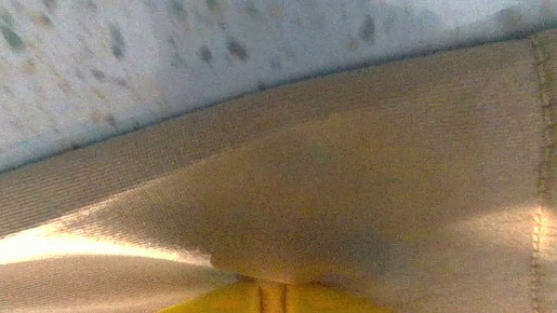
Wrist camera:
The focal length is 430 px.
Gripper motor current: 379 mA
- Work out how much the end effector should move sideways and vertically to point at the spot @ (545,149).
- Move 43 millimetres to the right and 41 millimetres up to align with the spot @ (545,149).
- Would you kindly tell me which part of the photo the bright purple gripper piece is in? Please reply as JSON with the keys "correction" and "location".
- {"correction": "The gripper piece is yellow, not bright purple.", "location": "bottom edge, near the middle"}
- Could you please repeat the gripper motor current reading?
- 379 mA
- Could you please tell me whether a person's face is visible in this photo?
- No, it isn't.
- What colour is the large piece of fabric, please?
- The fabric is a brownish tan.
